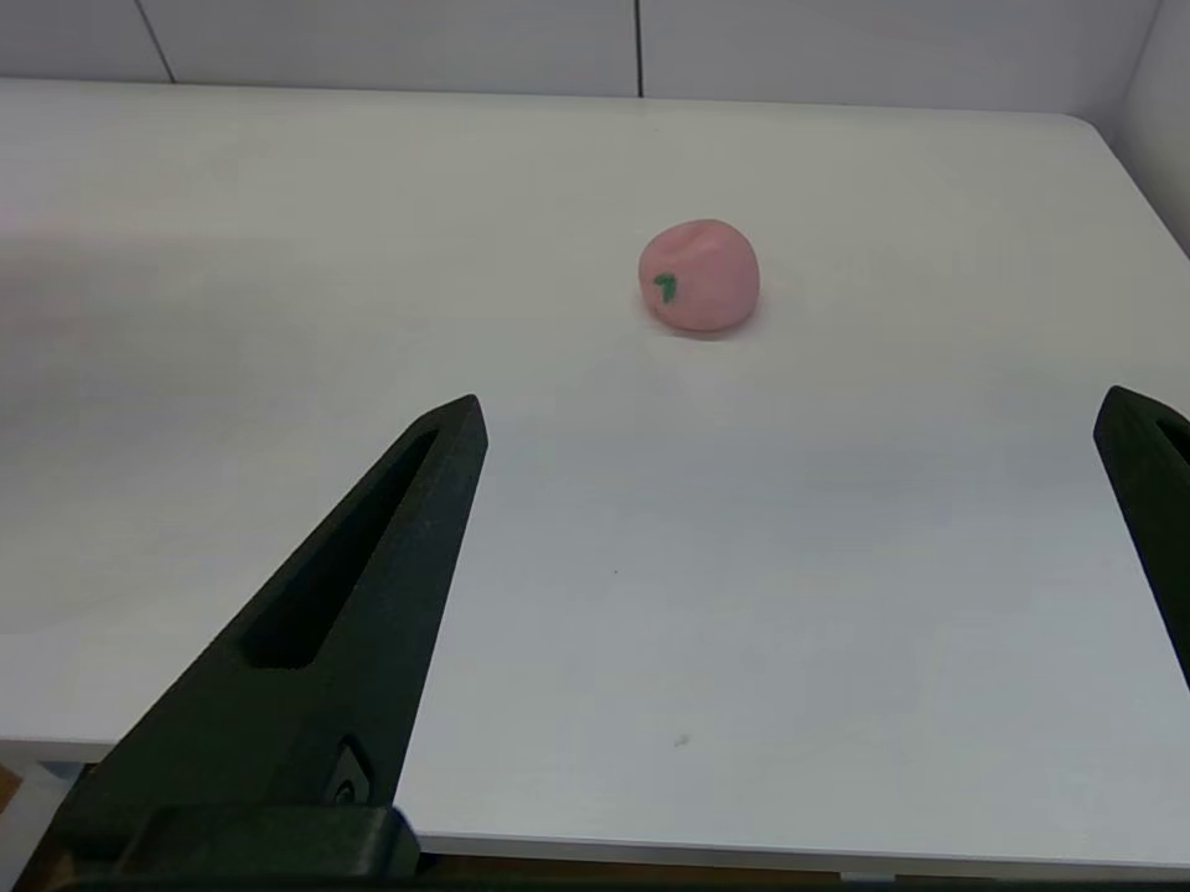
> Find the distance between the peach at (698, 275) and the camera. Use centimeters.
That's 40.8 centimeters.
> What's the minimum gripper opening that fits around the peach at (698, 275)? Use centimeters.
Something like 6.3 centimeters.
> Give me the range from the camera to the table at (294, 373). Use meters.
It's roughly 0.398 meters from the lens.
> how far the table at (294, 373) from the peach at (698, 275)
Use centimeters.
Roughly 20.8 centimeters in a straight line.
